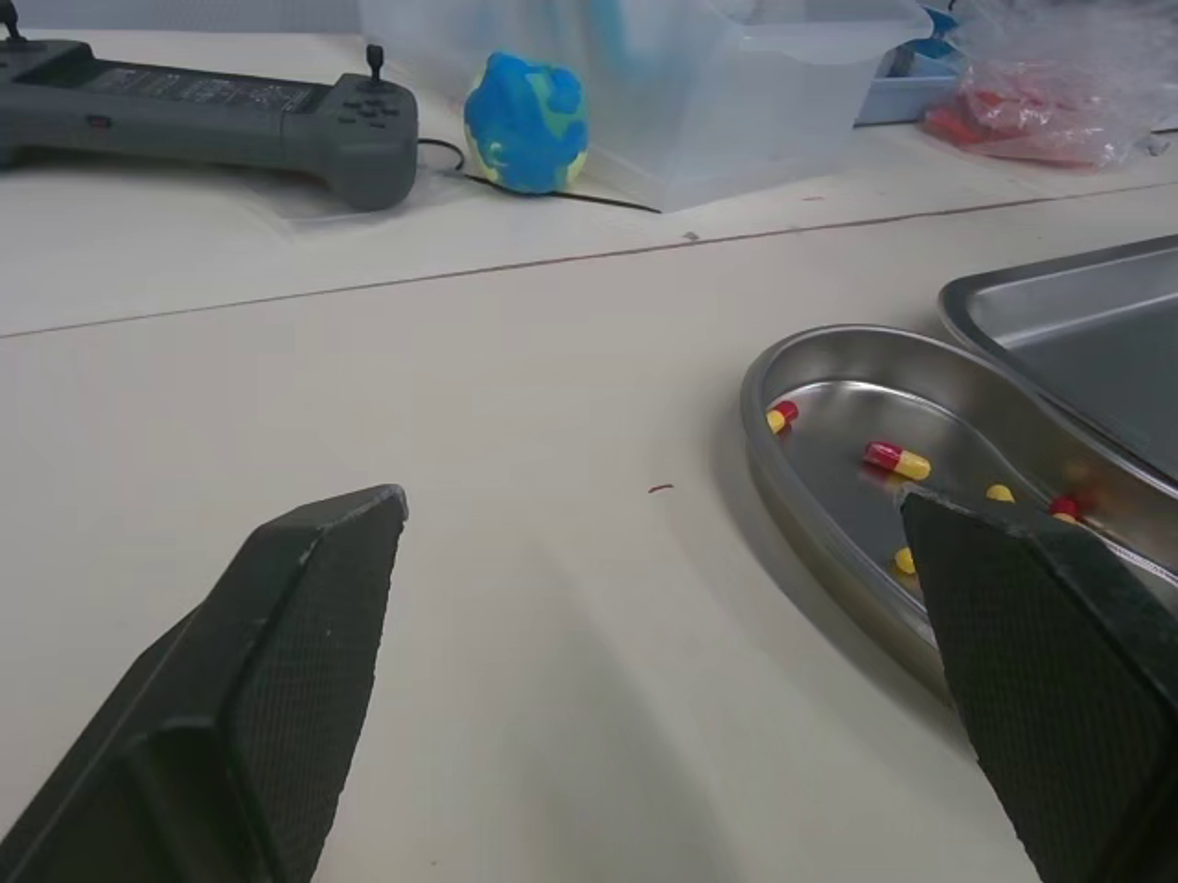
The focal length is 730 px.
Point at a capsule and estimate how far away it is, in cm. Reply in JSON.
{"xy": [880, 455], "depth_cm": 23.2}
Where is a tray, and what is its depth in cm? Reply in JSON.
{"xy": [866, 385], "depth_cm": 26.2}
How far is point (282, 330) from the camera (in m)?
0.249
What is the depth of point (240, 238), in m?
0.298
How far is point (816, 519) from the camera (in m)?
0.182
